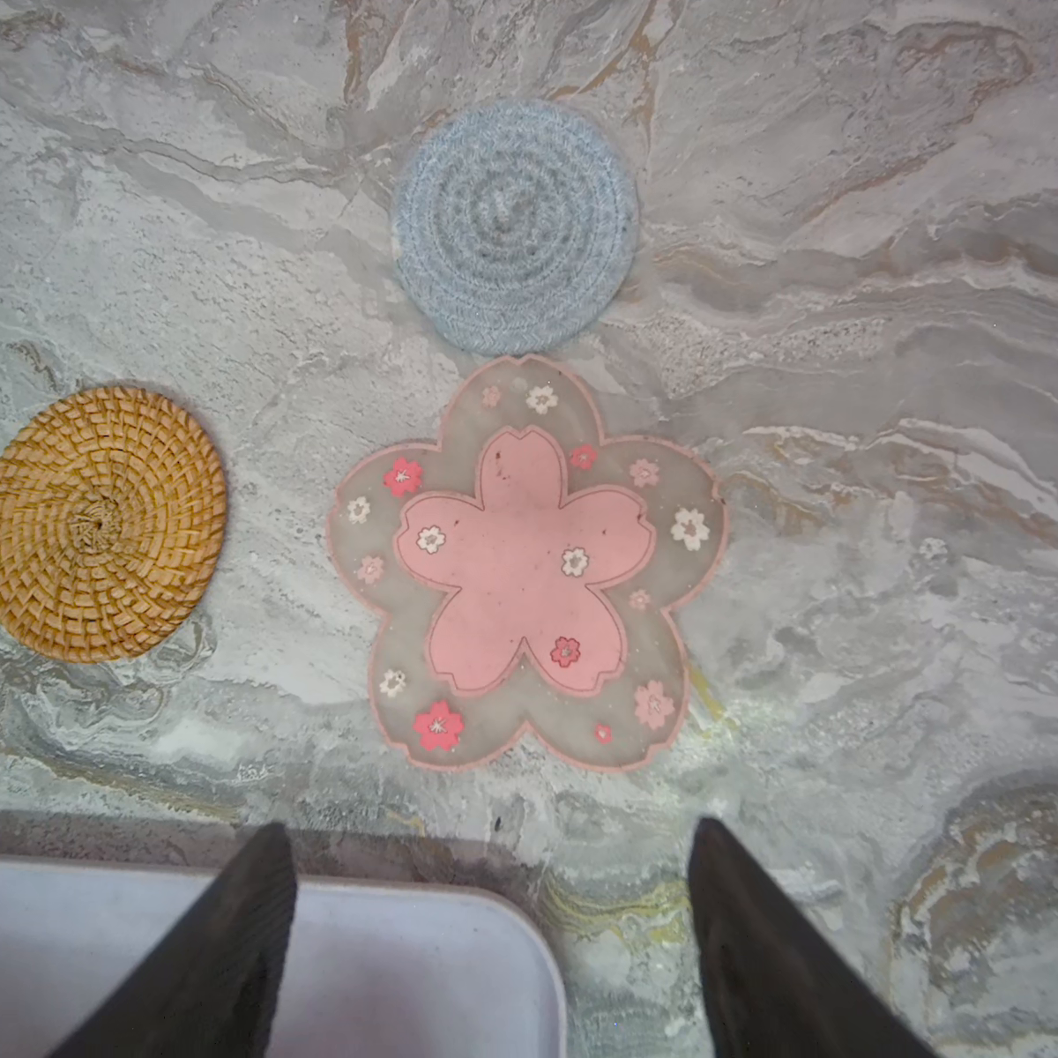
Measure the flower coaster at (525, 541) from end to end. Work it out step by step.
True size: about 14.8 cm
Opposite edges: (333, 560), (715, 564)
Size in pixels = sqrt((715 - 333)^2 + (564 - 560)^2) = 382 px
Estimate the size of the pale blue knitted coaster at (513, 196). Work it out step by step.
True size: about 11.1 cm
Opposite edges: (514, 100), (514, 353)
Size in pixels = 353 - 100 = 253 px
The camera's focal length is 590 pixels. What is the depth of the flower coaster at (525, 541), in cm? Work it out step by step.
Distance from the camera = focal length * true size / size in pixels = 590 * 14.8 / 382 = 22.9 cm
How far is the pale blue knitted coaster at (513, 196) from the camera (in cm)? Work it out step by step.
Distance from the camera = focal length * true size / size in pixels = 590 * 11.1 / 253 = 25.9 cm
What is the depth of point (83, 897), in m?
0.222
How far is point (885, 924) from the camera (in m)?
0.203
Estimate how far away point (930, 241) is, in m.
0.240
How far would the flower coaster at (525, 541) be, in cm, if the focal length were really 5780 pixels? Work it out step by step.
Distance from the camera = focal length * true size / size in pixels = 5780 * 14.8 / 382 = 223.9 cm
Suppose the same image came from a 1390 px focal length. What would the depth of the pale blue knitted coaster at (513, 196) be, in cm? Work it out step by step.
Distance from the camera = focal length * true size / size in pixels = 1390 * 11.1 / 253 = 61.0 cm
